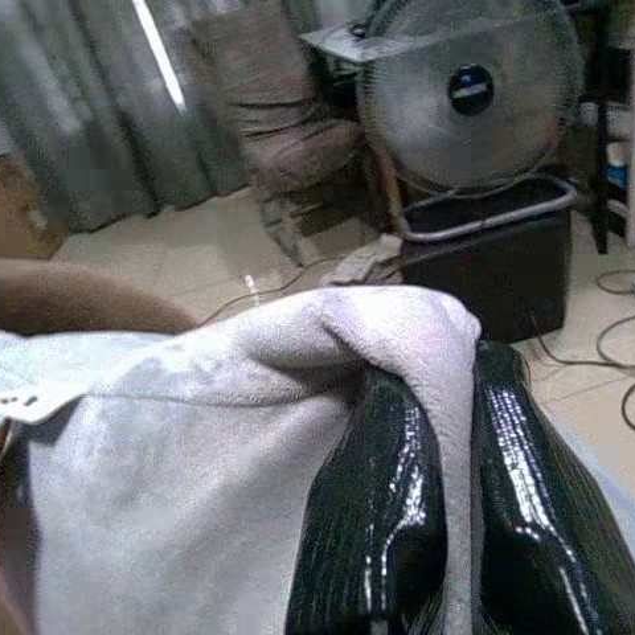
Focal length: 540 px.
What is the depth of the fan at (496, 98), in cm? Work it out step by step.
Actual span: about 43.7 cm
Edges: (359, 98), (577, 98)
Span in the image = 577 - 359 = 218 px
Depth = focal length * actual span / span in the image = 540 * 43.7 / 218 = 108.2 cm
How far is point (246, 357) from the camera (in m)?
0.106
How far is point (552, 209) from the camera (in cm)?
113.4
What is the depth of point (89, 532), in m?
0.130
